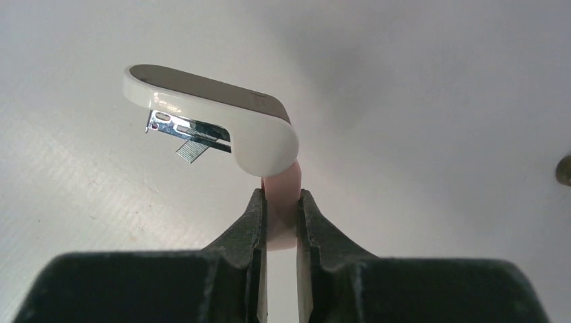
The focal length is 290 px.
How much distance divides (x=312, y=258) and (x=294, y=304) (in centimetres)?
20.4

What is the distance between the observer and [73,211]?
20.1 cm

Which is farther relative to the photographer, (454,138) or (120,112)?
(454,138)

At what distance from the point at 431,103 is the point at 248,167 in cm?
17.5

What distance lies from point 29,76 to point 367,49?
22.2cm

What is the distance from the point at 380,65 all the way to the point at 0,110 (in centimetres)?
25.3

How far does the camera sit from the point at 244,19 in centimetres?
18.9

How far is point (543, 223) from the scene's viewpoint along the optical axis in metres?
0.266

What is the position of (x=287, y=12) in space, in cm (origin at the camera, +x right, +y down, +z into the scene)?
(0.0, -10.0, 19.2)

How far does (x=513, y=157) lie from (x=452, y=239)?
87 millimetres

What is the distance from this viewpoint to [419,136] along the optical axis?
22.7 cm

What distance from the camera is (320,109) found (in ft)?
0.691

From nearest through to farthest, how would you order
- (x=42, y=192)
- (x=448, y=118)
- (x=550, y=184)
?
(x=42, y=192), (x=448, y=118), (x=550, y=184)

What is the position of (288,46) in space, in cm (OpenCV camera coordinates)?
(0.0, -7.9, 19.7)

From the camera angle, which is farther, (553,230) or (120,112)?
(553,230)

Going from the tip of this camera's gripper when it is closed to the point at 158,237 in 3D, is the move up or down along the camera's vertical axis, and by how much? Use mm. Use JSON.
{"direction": "down", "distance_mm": 40}

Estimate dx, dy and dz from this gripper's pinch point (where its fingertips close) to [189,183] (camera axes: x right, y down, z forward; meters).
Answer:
(-0.069, -0.002, 0.059)

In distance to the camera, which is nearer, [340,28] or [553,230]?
[340,28]

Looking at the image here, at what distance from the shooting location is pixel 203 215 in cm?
21.6

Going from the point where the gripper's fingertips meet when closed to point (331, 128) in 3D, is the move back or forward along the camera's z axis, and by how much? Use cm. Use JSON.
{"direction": "forward", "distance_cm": 6.6}

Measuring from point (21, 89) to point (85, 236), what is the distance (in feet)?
0.343

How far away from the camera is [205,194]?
212mm

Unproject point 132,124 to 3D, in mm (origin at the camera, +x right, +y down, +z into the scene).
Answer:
(-105, -25, 194)

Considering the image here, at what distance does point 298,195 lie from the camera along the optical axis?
0.124 metres

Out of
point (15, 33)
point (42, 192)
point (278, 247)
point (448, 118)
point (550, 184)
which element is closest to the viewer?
point (278, 247)

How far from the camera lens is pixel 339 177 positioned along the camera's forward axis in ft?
0.738

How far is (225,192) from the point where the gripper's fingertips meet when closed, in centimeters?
7.9
